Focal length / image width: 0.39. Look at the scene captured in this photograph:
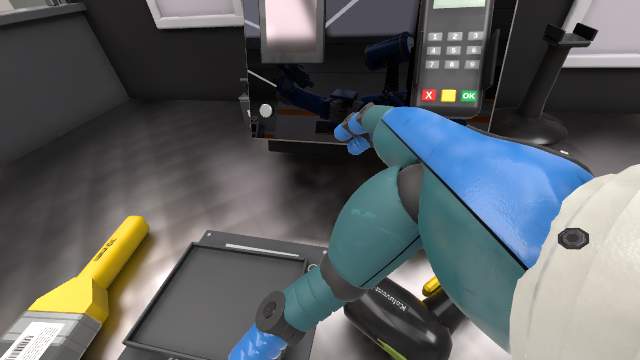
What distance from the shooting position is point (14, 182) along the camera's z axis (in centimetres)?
54.5

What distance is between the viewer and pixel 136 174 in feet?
1.762

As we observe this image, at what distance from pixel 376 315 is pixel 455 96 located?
0.258m

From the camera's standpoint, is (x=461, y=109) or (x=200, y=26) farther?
(x=200, y=26)

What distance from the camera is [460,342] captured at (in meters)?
0.269

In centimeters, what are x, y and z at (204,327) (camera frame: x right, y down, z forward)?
(-12.6, 16.1, 28.6)

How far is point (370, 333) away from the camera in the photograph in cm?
24.8

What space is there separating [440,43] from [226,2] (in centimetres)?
54.6

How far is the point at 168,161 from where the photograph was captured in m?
0.566

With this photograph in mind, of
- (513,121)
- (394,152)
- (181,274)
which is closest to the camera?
(394,152)

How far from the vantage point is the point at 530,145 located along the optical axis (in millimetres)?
70

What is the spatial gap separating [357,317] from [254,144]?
44.5 cm

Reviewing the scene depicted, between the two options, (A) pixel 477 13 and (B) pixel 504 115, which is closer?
(A) pixel 477 13

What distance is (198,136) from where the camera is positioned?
0.643 meters

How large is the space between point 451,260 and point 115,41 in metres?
1.027

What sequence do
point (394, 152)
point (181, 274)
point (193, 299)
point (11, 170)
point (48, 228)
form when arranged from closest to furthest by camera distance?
point (394, 152)
point (193, 299)
point (181, 274)
point (48, 228)
point (11, 170)

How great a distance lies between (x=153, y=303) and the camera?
30.5 cm

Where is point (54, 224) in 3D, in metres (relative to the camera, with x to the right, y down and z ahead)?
(-0.448, 0.075, 0.441)

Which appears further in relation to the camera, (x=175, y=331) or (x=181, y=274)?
(x=181, y=274)

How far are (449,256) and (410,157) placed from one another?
1.51 inches

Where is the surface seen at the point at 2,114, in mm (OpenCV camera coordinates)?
(-717, -148, 591)

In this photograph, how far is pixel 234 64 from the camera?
724 mm

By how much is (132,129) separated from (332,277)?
80.1 cm
